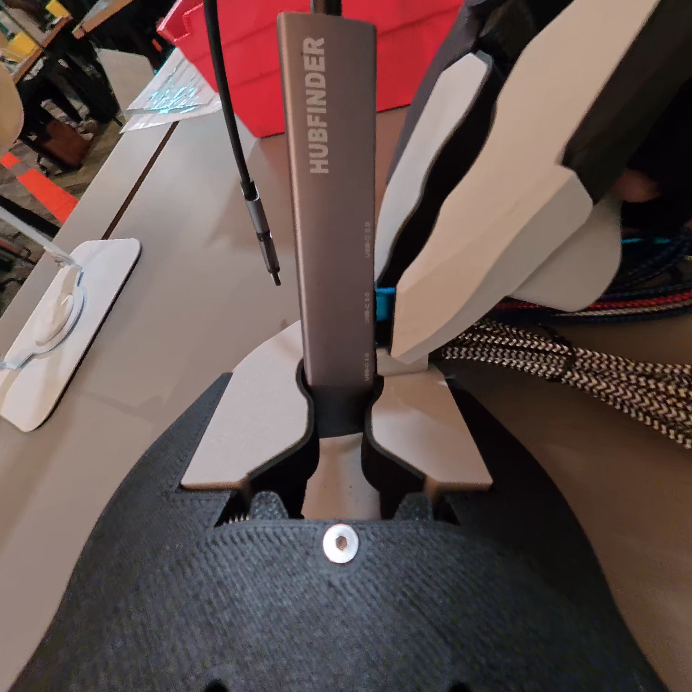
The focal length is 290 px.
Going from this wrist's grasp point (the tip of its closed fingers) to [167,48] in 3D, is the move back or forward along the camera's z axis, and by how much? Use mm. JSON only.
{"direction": "forward", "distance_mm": 1769}

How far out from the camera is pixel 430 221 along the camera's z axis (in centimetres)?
8.9

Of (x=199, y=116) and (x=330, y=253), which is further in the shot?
(x=199, y=116)

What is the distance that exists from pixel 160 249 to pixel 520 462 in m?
0.370

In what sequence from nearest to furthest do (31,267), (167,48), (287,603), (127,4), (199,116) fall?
(287,603)
(199,116)
(127,4)
(167,48)
(31,267)

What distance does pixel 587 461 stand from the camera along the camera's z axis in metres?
0.116

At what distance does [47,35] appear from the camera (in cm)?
270.9

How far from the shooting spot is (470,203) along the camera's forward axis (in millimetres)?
69

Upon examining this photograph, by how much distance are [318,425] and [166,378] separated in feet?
0.646

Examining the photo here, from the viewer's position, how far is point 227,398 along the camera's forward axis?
0.085 m

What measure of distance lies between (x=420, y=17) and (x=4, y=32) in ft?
16.360

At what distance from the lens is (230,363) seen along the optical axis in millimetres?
213

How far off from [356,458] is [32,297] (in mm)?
525

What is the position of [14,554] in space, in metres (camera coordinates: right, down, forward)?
(-0.261, 0.164, 0.228)

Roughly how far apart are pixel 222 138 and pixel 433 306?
409 mm

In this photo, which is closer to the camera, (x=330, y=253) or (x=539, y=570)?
(x=539, y=570)

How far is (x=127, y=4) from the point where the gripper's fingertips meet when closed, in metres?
2.574

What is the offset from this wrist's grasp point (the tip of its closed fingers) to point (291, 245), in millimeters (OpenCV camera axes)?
(-43, -72, 91)

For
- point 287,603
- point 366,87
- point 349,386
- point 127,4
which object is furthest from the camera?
point 127,4

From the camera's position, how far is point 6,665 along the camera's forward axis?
0.191m

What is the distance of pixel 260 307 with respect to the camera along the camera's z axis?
222 millimetres

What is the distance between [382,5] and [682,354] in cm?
25.3

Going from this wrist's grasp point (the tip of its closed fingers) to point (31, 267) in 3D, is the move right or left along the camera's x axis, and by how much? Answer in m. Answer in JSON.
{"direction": "left", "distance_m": 2.801}

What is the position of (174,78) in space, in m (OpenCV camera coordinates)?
(-0.302, -0.470, 0.510)

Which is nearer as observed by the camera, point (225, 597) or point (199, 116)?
point (225, 597)

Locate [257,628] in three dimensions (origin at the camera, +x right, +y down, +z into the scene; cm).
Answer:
(-1.3, 4.0, 4.1)

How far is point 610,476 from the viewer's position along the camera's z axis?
0.368 ft
